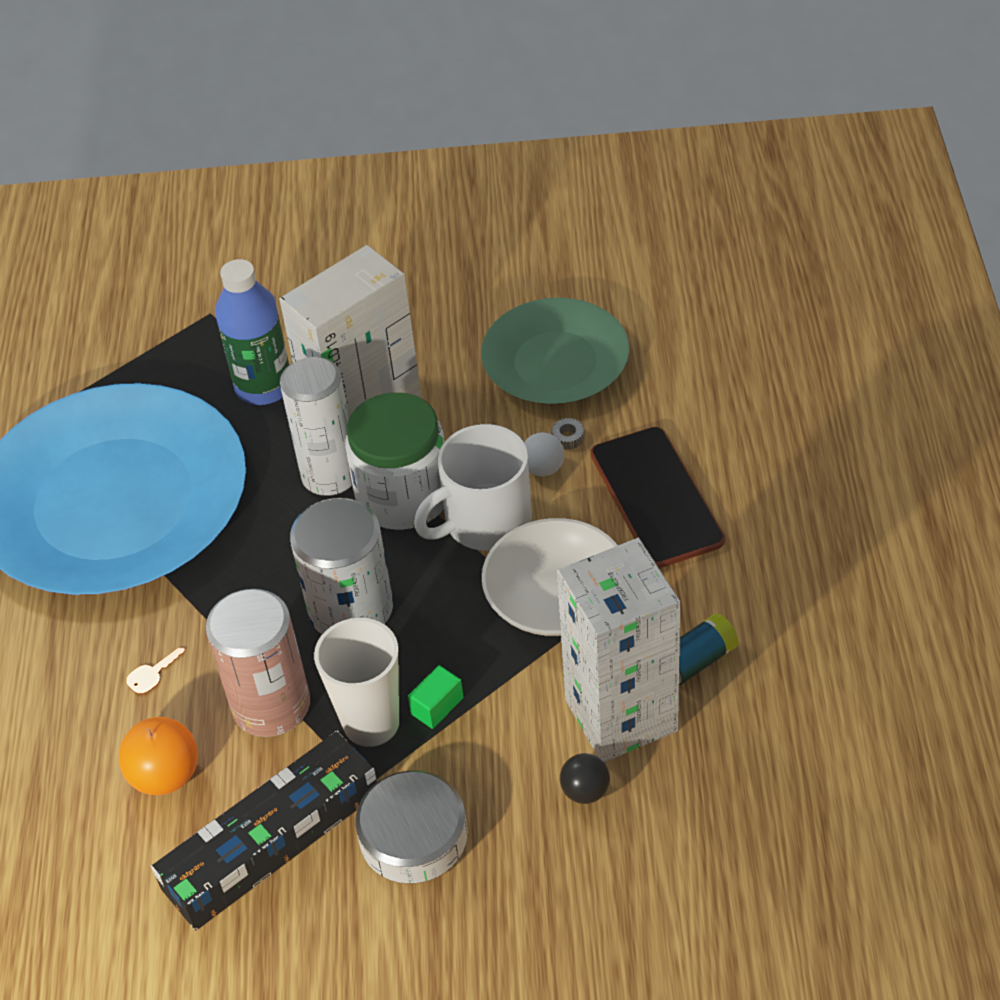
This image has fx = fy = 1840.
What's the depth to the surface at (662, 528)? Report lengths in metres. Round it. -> 1.6
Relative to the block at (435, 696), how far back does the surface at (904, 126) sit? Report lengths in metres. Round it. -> 0.5
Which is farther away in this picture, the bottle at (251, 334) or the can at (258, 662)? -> bottle
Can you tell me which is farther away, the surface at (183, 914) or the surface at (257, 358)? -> surface at (257, 358)
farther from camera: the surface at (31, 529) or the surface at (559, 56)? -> surface at (559, 56)
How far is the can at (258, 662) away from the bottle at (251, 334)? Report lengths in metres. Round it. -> 0.4
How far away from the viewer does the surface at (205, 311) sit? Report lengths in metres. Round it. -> 1.9
